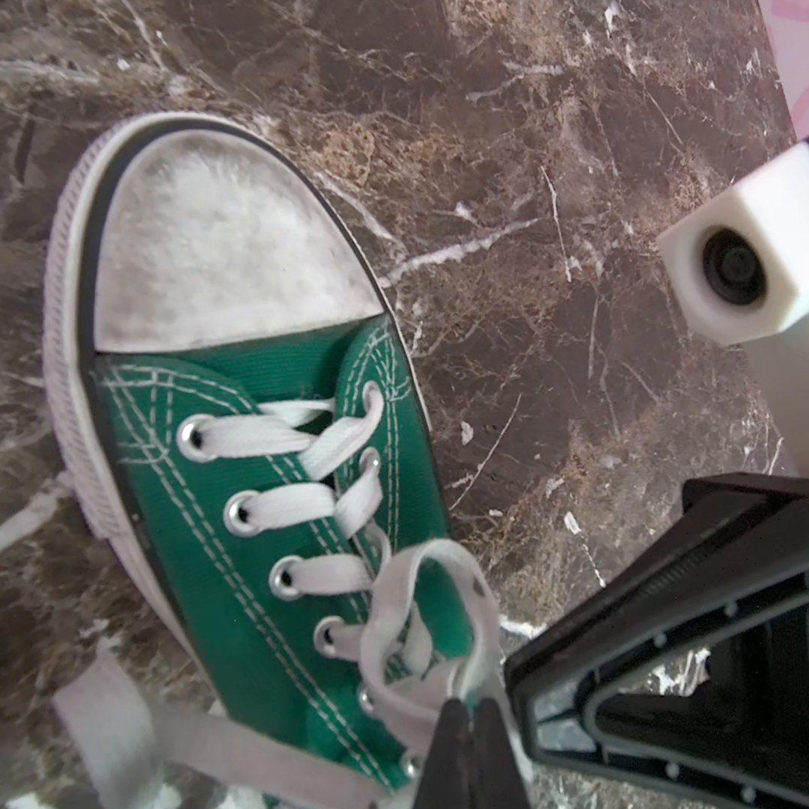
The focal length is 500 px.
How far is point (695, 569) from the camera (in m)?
0.112
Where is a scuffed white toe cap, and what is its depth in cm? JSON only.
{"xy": [228, 261], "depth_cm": 11.4}
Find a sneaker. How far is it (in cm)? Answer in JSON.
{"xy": [239, 417], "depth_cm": 10.9}
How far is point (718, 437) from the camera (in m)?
0.324
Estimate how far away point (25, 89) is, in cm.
13.1
